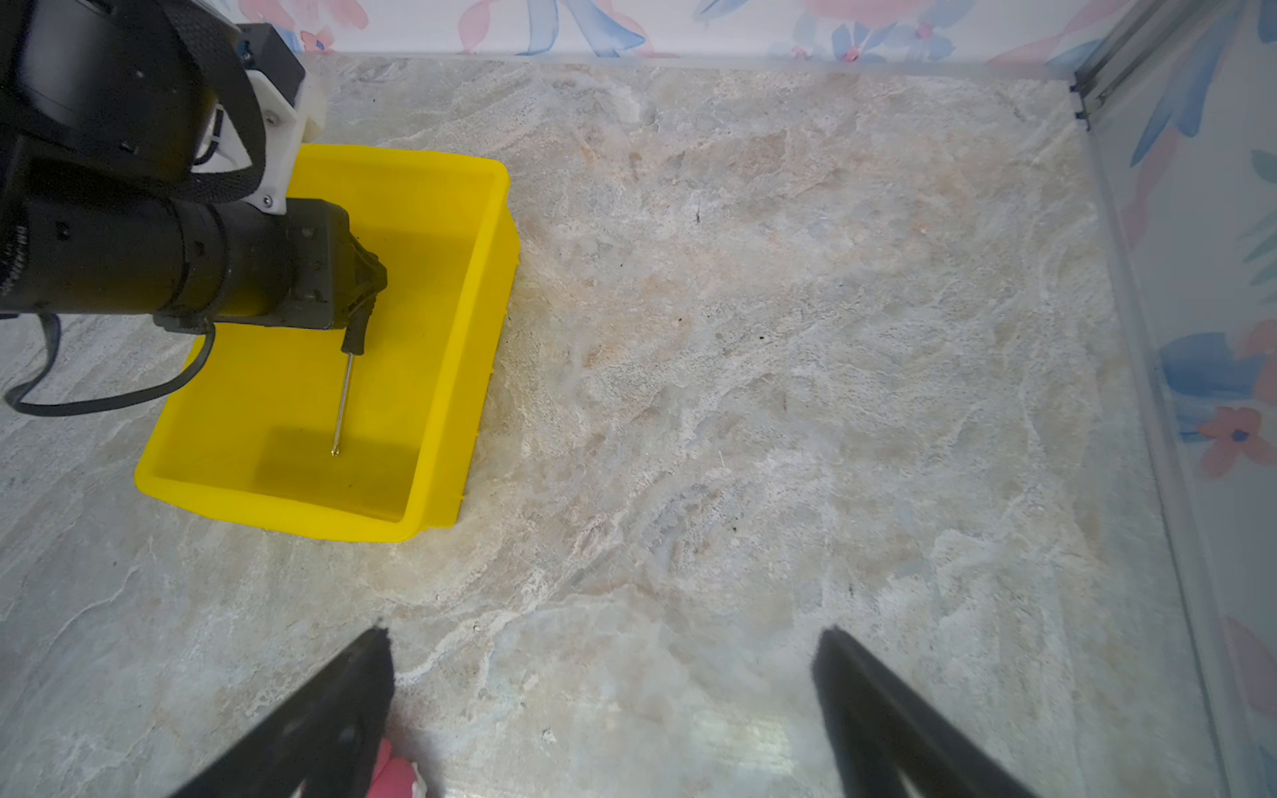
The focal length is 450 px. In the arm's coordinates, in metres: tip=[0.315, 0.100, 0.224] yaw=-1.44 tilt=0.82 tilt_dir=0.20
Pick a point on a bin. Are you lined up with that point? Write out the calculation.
Bin: at (476, 311)
Where the gripper would land, going straight down: (625, 596)
Gap right in the picture ≈ -0.091 m
Gap up in the picture ≈ 0.162 m
Picture right, in the arm's axes = (cos(yaw), sin(yaw)) = (cos(-1.44), sin(-1.44)) = (0.130, -0.991)
Picture up, in the arm's axes = (-sin(yaw), cos(yaw)) = (0.991, 0.130)
Move = gap right × picture right + gap up × picture up = -0.091 × (0.130, -0.991) + 0.162 × (0.991, 0.130) = (0.149, 0.111) m
Goal = tip + move = (0.315, 0.100) + (0.149, 0.111) = (0.464, 0.211) m
Distance to move = √(0.149² + 0.111²) = 0.186 m
Lined up (within 0.02 m)? 0.186 ≥ 0.02, so no
